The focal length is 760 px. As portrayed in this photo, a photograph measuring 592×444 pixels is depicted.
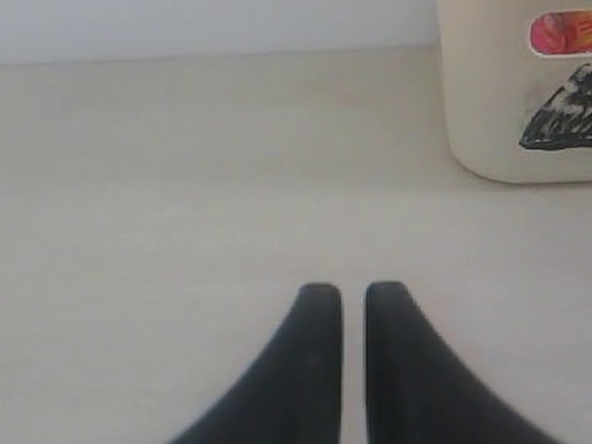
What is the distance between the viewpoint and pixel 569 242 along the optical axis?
41.8 centimetres

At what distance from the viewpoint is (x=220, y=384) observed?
364 millimetres

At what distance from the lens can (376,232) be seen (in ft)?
1.46

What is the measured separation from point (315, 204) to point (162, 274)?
10.2 cm

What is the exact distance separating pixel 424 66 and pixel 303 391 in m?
0.57

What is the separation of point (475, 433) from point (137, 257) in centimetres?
39.3

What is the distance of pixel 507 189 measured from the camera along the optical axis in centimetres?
46.7

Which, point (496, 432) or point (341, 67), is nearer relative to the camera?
point (496, 432)

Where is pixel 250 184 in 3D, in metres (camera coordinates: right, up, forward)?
(-0.030, 0.025, 0.504)

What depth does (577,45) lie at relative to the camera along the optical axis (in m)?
0.47

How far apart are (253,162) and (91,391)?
0.671 ft

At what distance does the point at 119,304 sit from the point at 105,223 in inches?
3.21

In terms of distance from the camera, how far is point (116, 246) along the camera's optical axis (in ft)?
1.52

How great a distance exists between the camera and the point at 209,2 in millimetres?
658

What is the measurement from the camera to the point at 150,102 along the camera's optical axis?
0.62 m

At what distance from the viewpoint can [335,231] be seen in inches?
17.72

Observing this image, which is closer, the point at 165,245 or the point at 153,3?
the point at 165,245

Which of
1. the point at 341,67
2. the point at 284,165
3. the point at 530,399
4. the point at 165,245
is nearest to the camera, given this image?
the point at 530,399

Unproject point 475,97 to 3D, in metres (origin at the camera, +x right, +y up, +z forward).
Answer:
(0.105, 0.073, 0.438)

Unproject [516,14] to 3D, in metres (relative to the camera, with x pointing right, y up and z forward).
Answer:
(0.116, 0.109, 0.390)

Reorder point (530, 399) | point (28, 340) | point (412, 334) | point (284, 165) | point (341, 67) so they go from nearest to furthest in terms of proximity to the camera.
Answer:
point (412, 334), point (530, 399), point (28, 340), point (284, 165), point (341, 67)

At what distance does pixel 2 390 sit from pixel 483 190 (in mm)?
284

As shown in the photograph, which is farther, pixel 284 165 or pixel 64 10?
pixel 64 10
